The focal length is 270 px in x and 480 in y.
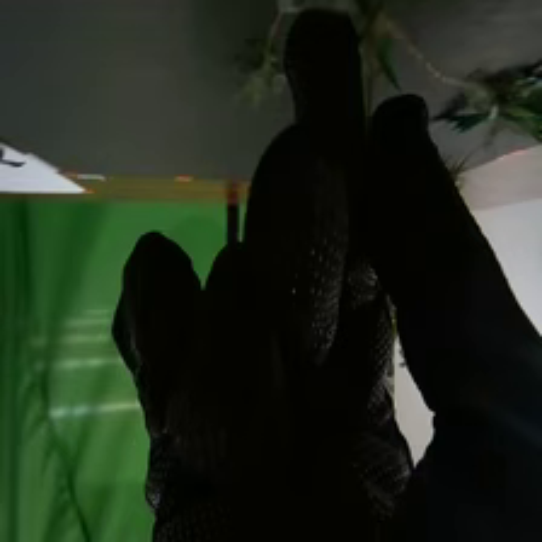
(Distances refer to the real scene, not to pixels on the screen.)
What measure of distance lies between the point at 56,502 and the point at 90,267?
59.4 centimetres

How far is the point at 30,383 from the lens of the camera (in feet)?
3.828

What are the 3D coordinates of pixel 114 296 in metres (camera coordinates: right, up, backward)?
(-0.729, -0.071, -1.248)

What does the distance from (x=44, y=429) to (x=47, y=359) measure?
0.172 metres

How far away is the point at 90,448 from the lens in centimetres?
122.2

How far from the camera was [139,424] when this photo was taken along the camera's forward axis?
1.275 metres

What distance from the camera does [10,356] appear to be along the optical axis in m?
1.151

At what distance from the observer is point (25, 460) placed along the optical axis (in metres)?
1.162

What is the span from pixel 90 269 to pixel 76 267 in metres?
0.058

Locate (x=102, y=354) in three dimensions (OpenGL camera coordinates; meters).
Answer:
(-0.779, -0.219, -1.237)

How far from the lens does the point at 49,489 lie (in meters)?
1.183

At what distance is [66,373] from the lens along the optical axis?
1200mm

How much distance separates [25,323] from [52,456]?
1.131ft

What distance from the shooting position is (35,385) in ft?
3.843

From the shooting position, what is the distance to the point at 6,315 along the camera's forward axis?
1.147 metres

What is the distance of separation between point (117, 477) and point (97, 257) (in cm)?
57.6

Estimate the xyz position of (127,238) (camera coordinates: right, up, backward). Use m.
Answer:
(-0.679, 0.080, -1.260)

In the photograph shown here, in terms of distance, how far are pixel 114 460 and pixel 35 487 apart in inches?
12.21
